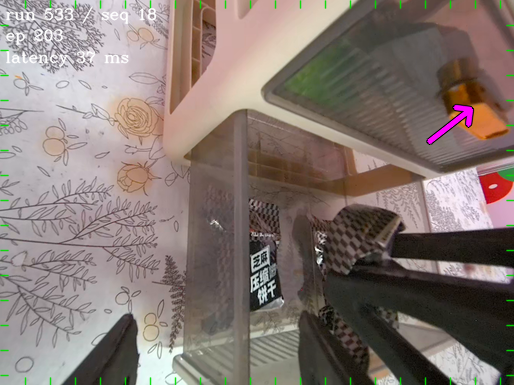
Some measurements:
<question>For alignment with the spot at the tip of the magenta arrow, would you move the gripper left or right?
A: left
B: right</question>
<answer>B: right</answer>
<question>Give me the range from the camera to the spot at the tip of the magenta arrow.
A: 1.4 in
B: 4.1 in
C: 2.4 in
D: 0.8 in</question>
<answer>B: 4.1 in</answer>
